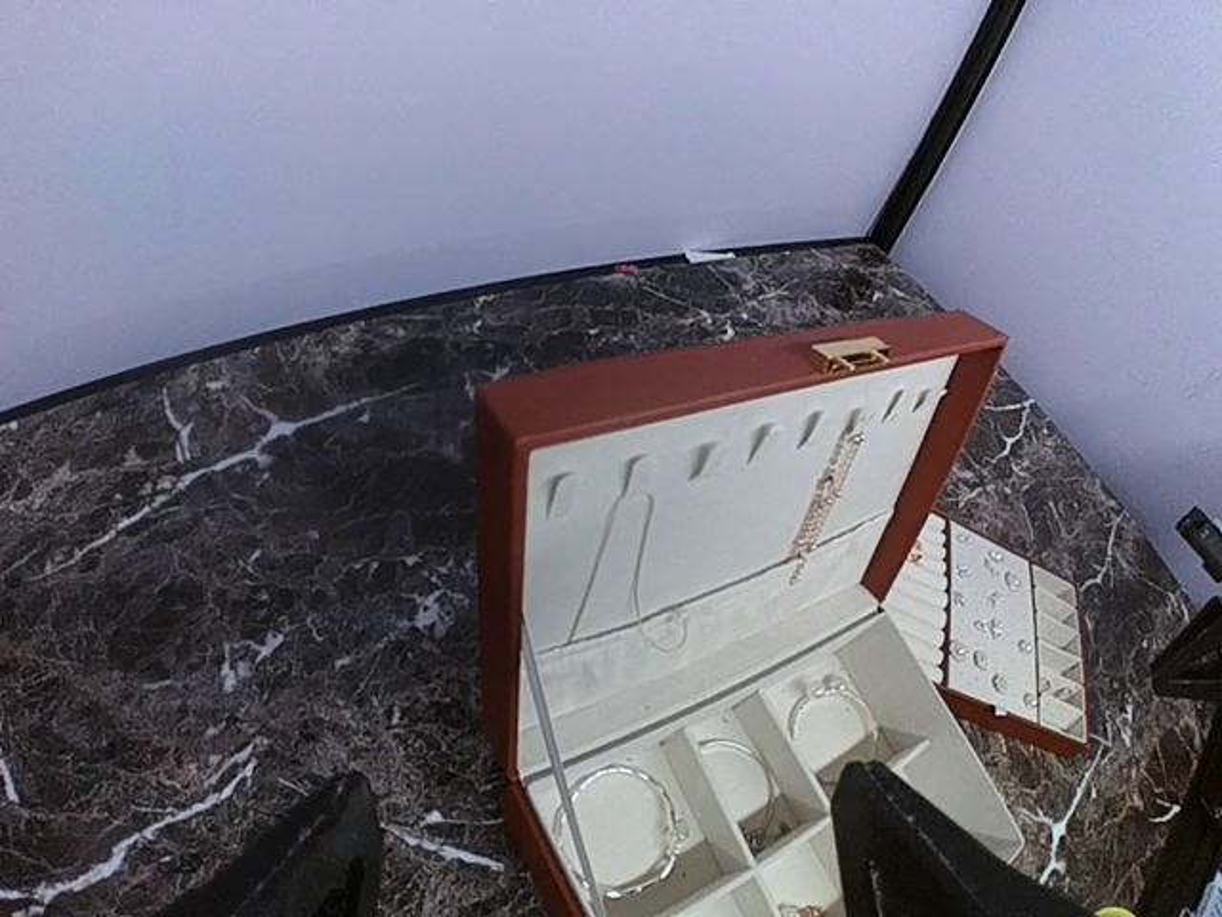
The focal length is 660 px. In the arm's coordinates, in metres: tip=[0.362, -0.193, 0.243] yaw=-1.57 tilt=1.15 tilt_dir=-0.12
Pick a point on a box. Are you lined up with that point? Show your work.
Box: at (990, 625)
Going straight down, the gripper lands at: (486, 887)
Gap right in the image ≈ 0.337 m
Gap up in the image ≈ 0.151 m
Image right, in the arm's axes = (cos(yaw), sin(yaw)) = (cos(-1.57), sin(-1.57)) = (0.001, -1.000)
Image up, in the arm's axes = (-sin(yaw), cos(yaw)) = (1.000, 0.001)
Move = gap right * image right + gap up * image up = 0.337 * (0.001, -1.000) + 0.151 * (1.000, 0.001) = (0.151, -0.337) m
Goal = tip + move = (0.362, -0.193) + (0.151, -0.337) = (0.513, -0.530) m
Distance to move = sqrt(0.151^2 + (-0.337)^2) = 0.369 m
Lined up (within 0.02 m)? 0.369 >= 0.02, so no
